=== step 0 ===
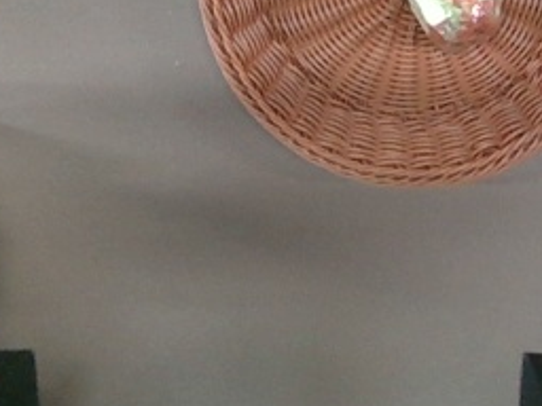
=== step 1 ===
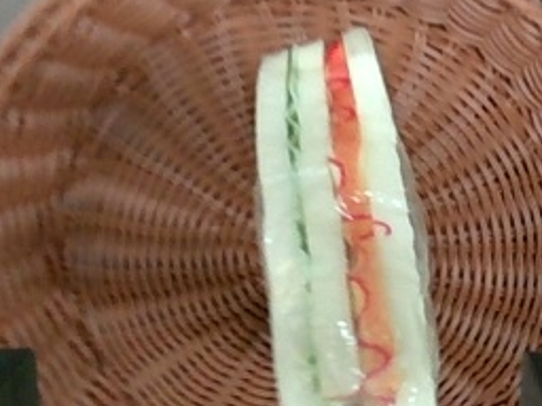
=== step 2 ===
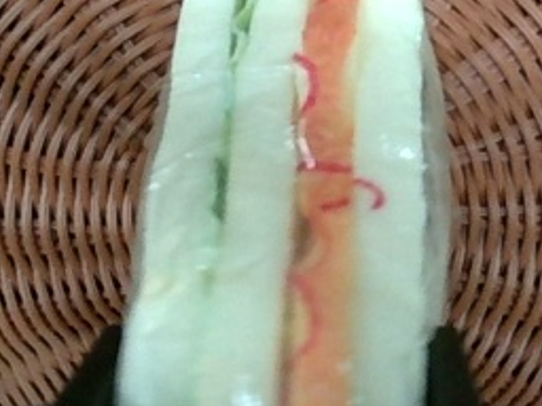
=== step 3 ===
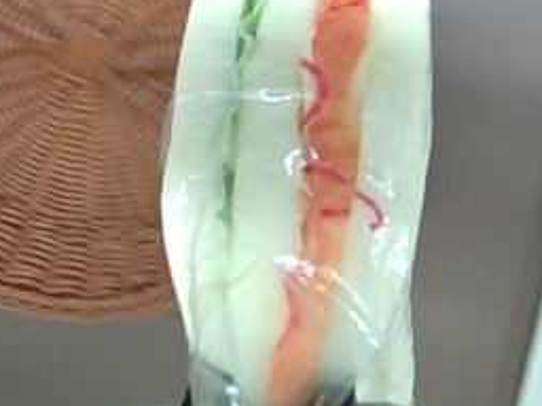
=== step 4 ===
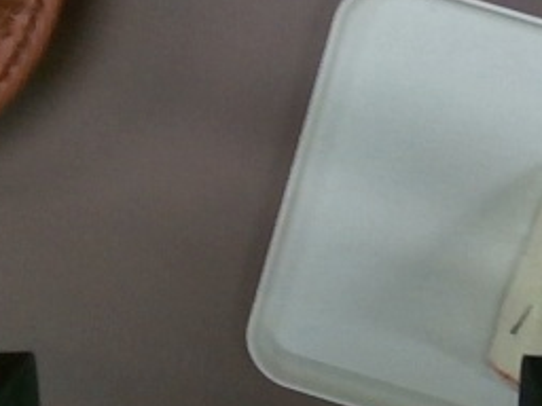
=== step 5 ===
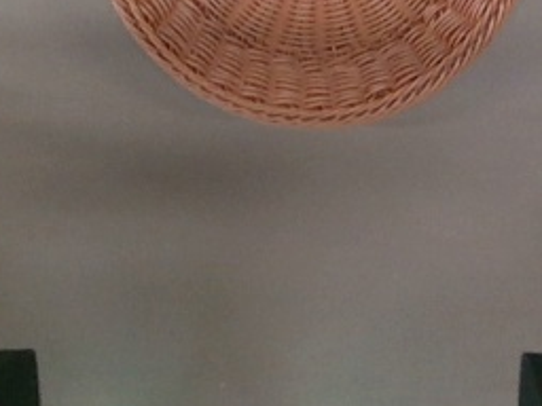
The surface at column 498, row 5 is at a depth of 52.9 centimetres.
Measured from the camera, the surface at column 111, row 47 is 61.9 centimetres away.
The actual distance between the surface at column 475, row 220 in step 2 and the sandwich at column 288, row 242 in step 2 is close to 8.9 centimetres.
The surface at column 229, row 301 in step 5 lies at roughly 70.5 centimetres from the camera.
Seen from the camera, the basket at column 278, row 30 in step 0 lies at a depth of 59.0 centimetres.
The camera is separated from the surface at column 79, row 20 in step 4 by 50.3 centimetres.
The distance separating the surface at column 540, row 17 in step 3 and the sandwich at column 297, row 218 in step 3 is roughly 35.7 centimetres.
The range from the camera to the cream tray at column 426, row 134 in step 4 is 48.1 centimetres.
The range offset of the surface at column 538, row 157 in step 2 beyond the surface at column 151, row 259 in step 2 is 6.0 centimetres.
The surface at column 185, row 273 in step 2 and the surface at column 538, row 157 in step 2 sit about 11.0 centimetres from each other.
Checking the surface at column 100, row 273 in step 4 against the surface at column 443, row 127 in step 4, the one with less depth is the surface at column 443, row 127 in step 4.
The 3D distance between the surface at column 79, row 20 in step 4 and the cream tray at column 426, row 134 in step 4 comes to 22.2 centimetres.
